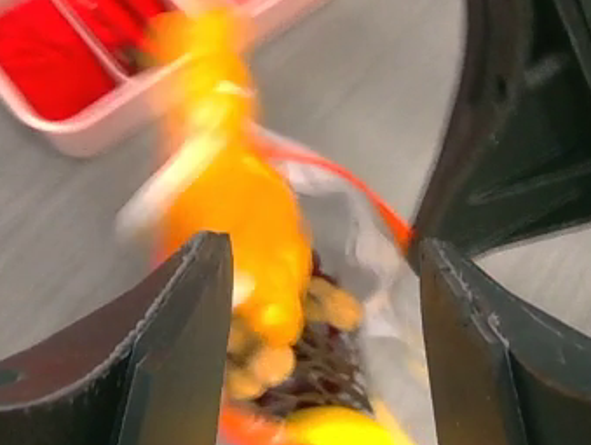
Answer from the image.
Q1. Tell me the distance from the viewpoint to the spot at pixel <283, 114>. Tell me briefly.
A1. 51.3 centimetres.

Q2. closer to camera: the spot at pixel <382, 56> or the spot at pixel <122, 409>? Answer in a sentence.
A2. I'd say the spot at pixel <122, 409>.

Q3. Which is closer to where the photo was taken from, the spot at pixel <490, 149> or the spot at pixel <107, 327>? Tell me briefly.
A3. The spot at pixel <107, 327>, it seems.

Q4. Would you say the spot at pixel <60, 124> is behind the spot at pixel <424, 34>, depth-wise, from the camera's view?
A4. no

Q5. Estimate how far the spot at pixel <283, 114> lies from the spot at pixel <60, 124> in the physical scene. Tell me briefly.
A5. 16.9 centimetres or so.

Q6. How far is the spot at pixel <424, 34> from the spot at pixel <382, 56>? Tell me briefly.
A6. Approximately 4.3 centimetres.

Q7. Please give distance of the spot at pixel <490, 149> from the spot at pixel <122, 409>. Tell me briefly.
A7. approx 16.0 centimetres

